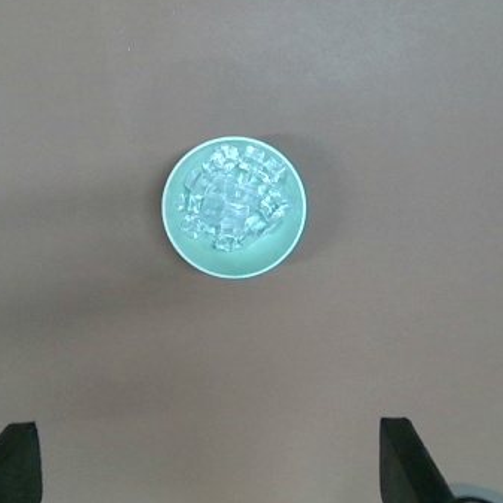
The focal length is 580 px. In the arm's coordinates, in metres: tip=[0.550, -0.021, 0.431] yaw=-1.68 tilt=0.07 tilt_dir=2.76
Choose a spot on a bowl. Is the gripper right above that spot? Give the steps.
Bowl: pixel (187, 235)
Where the gripper would land: (240, 205)
Error right in the picture ≈ -0.052 m
Error up in the picture ≈ -0.028 m
Picture right, in the arm's axes = (cos(yaw), sin(yaw)) = (cos(-1.68), sin(-1.68)) = (-0.109, -0.994)
Picture up, in the arm's axes = (-sin(yaw), cos(yaw)) = (0.994, -0.109)
Move = error right × picture right + error up × picture up = -0.052 × (-0.109, -0.994) + (-0.028) × (0.994, -0.109) = (-0.022, 0.055) m
New position = tip + move = (0.550, -0.021) + (-0.022, 0.055) = (0.528, 0.034) m
Length of the move = √((-0.022)² + 0.055²) = 0.059 m
Lined up (within 0.02 m)? 0.059 ≥ 0.02, so no
